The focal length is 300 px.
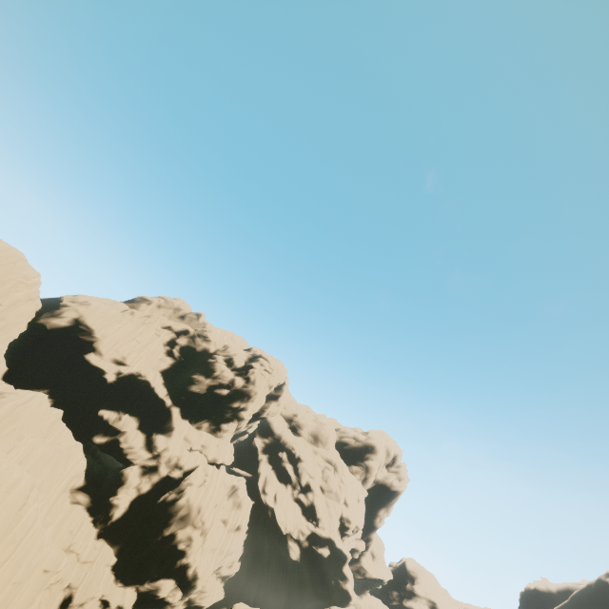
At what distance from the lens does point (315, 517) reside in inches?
2136

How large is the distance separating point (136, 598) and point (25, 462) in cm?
2068

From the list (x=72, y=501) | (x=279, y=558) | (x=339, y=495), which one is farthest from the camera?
(x=339, y=495)

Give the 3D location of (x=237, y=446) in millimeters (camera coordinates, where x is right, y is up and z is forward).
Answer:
(-15298, -32440, 69438)

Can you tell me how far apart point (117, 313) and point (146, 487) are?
90.6ft

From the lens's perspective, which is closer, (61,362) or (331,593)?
(61,362)

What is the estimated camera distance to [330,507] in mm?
57156

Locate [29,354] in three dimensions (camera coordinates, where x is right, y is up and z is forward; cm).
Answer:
(-3733, -679, 4141)

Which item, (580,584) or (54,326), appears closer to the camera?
(54,326)

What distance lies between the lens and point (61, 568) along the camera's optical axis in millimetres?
27641

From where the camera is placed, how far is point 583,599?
59.8 metres

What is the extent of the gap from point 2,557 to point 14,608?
7.08 metres

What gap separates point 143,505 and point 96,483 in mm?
6262

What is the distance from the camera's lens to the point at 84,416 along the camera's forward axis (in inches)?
1617

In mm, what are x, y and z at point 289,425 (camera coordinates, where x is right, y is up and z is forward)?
(-3708, -30505, 76562)

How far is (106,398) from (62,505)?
1354cm

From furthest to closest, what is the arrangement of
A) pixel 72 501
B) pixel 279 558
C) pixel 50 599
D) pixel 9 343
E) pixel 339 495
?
pixel 339 495 > pixel 279 558 > pixel 9 343 > pixel 72 501 > pixel 50 599

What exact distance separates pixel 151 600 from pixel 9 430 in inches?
1005

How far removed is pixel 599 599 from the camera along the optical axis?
57.5 meters

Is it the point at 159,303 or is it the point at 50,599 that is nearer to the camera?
the point at 50,599

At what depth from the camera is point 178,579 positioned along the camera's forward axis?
36.9 metres

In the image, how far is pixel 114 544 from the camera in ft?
112

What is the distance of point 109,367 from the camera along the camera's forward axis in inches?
1751
